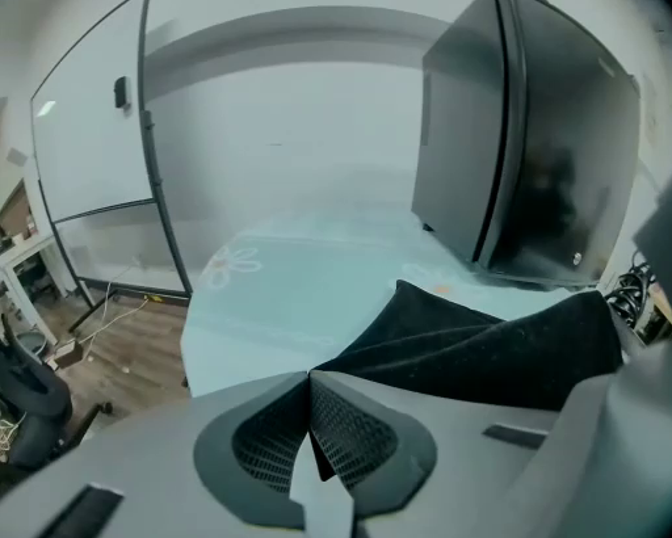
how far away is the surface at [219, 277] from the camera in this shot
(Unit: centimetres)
28.0cm
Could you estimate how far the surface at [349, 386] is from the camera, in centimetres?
8.5cm
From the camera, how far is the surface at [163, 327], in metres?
1.012m
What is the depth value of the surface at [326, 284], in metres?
0.286m
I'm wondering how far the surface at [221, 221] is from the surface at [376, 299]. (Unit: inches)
35.2in
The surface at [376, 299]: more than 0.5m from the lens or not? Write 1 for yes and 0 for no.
0
